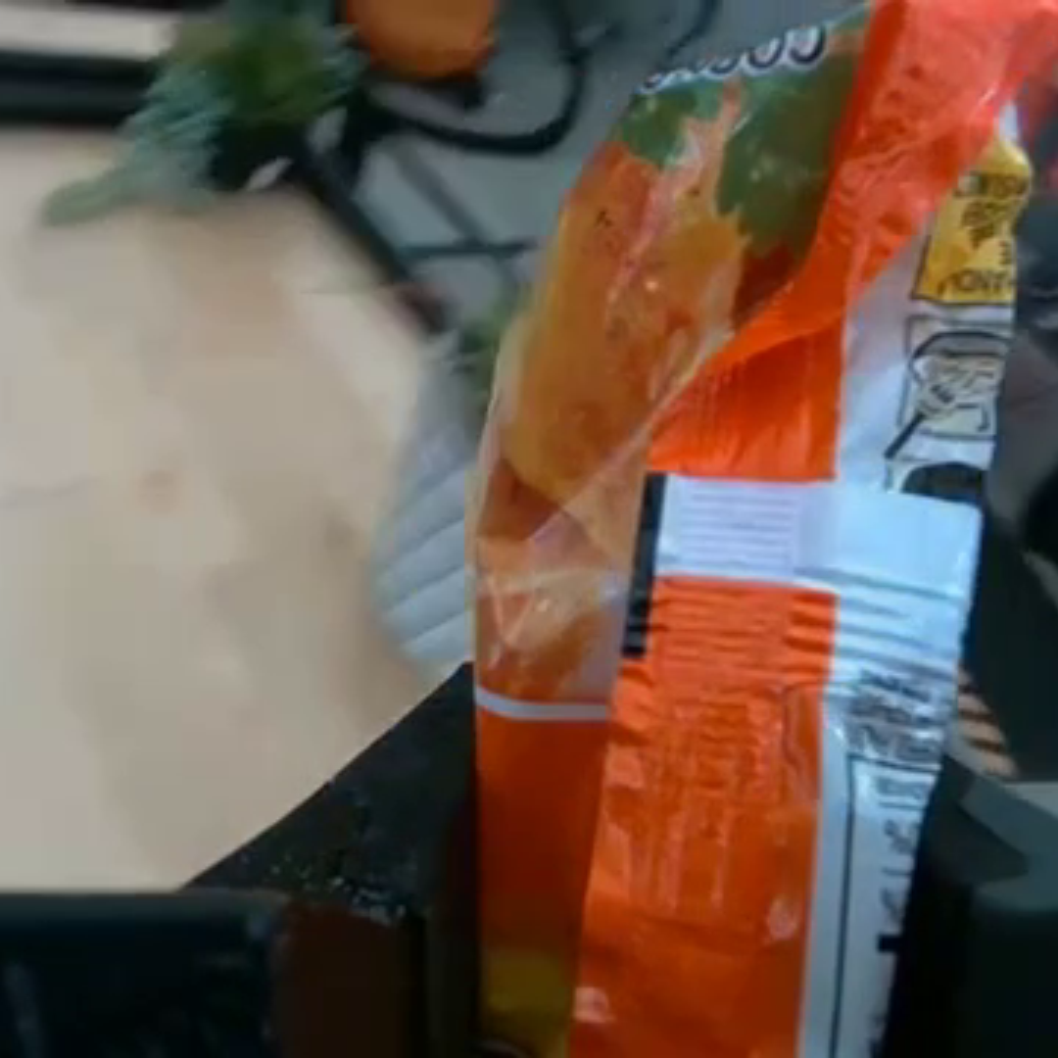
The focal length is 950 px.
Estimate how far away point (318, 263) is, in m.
0.592
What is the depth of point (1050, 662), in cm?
204.1
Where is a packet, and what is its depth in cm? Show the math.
Location: (756, 351)
Endpoints: (479, 467), (973, 559)
Span in pixels = √((973 − 479)² + (559 − 467)²) = 502 px
True span ≈ 4.2 cm
Distance from the camera = focal length × true span / span in pixels = 950 × 4.2 / 502 = 7.9 cm
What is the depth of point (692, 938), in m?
0.066
